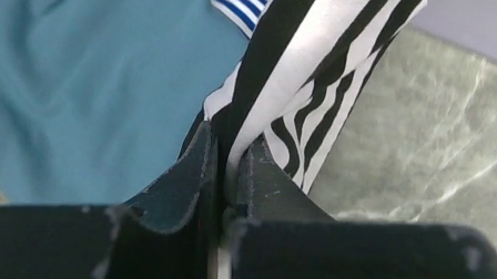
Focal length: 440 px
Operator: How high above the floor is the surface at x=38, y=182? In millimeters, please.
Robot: 82 millimeters.
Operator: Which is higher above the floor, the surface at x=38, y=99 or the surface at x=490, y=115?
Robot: The surface at x=38, y=99.
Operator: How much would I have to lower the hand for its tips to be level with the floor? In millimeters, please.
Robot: 200 millimeters.
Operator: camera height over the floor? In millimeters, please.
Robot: 351 millimeters.
